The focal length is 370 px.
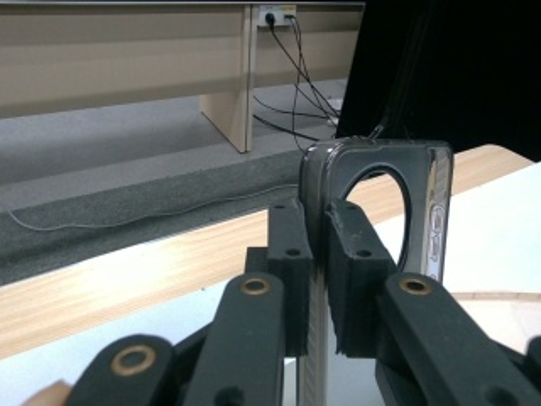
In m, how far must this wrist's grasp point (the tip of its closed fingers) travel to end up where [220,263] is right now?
0.280

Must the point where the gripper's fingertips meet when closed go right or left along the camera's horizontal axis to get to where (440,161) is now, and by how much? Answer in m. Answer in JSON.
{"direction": "right", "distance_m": 0.047}

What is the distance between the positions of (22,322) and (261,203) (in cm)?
124.9

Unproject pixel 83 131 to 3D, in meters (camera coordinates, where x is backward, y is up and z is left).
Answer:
(-1.961, 0.380, 0.985)

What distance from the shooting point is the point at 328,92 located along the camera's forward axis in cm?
212.1

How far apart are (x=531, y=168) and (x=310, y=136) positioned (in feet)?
5.024

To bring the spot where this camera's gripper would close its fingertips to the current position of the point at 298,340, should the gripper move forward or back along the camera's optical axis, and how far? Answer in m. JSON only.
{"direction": "back", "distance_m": 0.032}

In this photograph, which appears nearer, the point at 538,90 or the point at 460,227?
the point at 460,227

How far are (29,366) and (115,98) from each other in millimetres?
1379

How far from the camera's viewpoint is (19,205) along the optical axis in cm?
145.1

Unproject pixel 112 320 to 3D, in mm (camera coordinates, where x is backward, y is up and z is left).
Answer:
(-297, -94, 126)

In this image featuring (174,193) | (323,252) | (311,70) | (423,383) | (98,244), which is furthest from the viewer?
(311,70)

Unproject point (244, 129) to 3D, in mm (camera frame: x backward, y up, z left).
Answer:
(-1786, 357, 125)

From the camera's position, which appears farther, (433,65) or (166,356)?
(433,65)

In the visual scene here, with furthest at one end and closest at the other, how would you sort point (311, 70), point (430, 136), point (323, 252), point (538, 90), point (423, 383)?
point (311, 70) → point (430, 136) → point (538, 90) → point (323, 252) → point (423, 383)

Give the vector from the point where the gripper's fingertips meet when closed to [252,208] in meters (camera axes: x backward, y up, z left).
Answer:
(-1.403, -0.017, 0.085)

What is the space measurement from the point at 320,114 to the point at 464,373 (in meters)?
2.289

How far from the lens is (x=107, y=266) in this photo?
1.207ft

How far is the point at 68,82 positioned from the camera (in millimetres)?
1343

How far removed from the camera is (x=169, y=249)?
0.392m

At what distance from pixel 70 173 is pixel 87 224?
0.391 meters

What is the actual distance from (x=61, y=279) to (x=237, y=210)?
115.4 centimetres

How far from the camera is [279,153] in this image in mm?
1887

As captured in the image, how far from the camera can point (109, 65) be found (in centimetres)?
137.0

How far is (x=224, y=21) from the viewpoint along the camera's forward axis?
1.453 meters

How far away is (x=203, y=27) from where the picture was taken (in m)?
1.435

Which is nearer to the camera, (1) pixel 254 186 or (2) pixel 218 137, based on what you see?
(1) pixel 254 186
